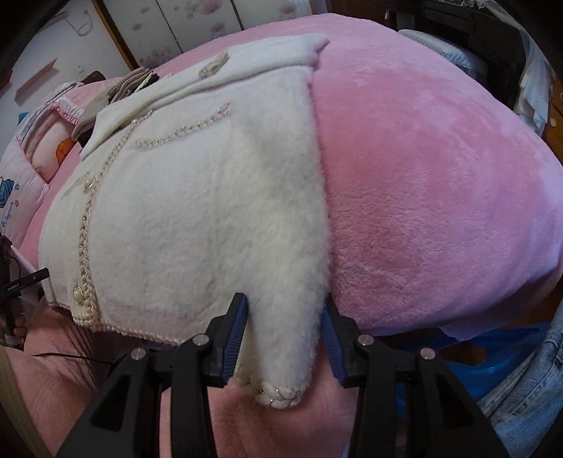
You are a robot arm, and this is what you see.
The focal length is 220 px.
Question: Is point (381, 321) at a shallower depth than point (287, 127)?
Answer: Yes.

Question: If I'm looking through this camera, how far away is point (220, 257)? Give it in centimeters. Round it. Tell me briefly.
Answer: It's roughly 11 cm from the lens.

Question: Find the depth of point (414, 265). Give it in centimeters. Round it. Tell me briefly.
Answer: About 9 cm.

